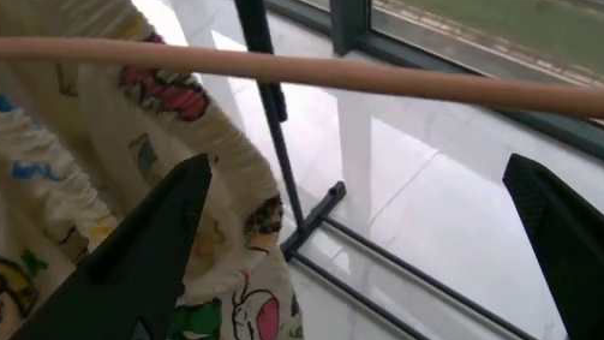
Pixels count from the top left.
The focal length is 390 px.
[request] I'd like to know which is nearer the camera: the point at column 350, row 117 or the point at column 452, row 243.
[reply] The point at column 452, row 243 is nearer.
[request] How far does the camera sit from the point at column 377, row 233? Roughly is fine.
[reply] The camera is 1092 millimetres from the point at column 377, row 233.
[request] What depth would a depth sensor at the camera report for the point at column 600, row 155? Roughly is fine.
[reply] 1094 millimetres from the camera.
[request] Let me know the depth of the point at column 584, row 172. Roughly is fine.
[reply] About 1097 millimetres from the camera.
